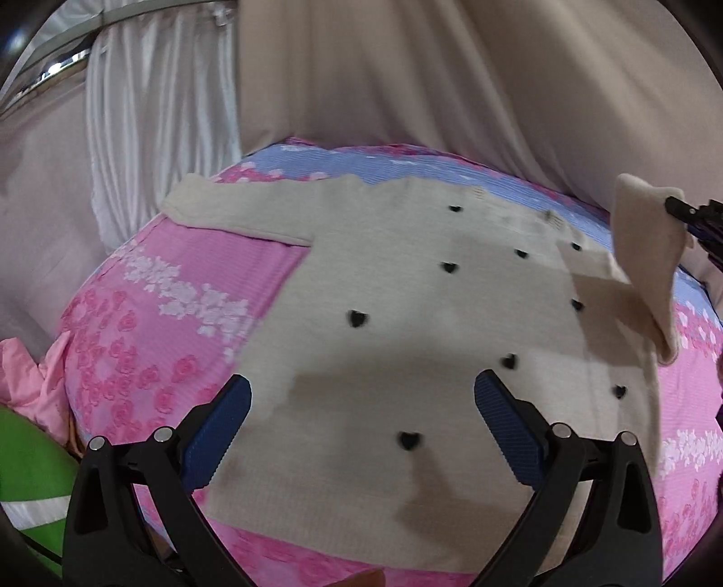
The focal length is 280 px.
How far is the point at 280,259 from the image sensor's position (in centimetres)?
34.3

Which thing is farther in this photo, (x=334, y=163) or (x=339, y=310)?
(x=334, y=163)

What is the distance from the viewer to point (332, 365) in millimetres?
244

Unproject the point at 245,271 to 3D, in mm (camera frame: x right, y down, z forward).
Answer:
(-147, -30, 333)

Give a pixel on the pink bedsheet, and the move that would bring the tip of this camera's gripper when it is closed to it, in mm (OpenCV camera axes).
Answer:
(158, 325), offset (-252, 3, 149)

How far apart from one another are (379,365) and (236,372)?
0.434 ft

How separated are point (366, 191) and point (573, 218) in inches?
16.84

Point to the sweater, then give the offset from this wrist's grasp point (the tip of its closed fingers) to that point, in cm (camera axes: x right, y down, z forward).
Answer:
(407, 325), offset (4.7, -0.5, 14.2)

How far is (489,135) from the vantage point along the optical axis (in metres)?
0.482

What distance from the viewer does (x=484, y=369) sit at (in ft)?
0.791

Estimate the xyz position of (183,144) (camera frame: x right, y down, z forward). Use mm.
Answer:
(-373, -318, 434)

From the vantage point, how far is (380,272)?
12.44 inches

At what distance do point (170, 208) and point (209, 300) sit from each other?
28.2cm

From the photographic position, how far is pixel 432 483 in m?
0.178

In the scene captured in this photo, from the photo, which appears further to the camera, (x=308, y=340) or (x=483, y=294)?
(x=483, y=294)

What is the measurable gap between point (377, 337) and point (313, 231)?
0.175 meters

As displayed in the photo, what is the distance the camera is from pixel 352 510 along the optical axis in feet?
0.543

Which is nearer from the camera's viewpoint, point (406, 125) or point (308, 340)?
point (308, 340)

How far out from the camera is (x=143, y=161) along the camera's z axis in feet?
1.197
